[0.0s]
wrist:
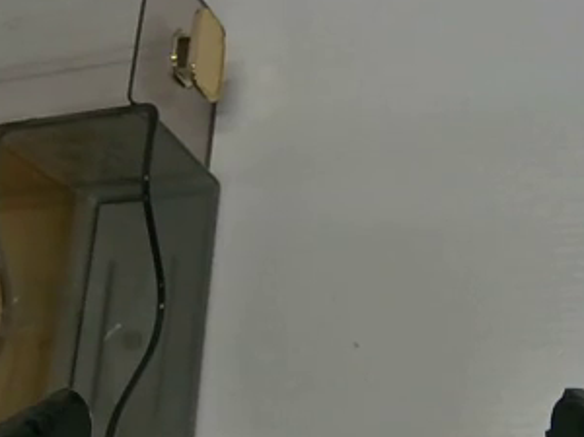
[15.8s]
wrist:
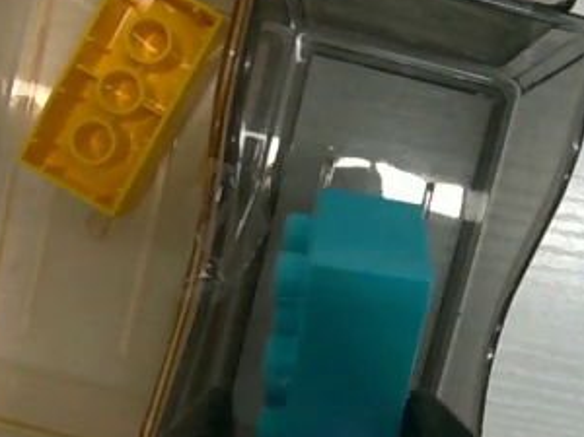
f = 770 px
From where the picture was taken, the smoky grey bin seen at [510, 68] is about 222 mm away.
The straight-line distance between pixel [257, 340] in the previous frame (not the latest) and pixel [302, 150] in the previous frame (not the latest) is 87 mm.
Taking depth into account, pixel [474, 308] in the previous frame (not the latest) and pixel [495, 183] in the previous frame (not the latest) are 52 mm apart.
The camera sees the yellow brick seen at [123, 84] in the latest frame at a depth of 222 mm.
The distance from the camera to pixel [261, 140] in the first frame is 355 mm.
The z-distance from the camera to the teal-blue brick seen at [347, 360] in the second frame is 131 mm.
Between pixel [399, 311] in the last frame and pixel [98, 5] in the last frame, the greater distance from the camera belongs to pixel [98, 5] in the last frame.
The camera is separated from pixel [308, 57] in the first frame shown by 362 mm.
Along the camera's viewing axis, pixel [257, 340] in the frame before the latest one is 319 mm out.
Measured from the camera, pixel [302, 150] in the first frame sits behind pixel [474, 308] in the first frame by 55 mm.
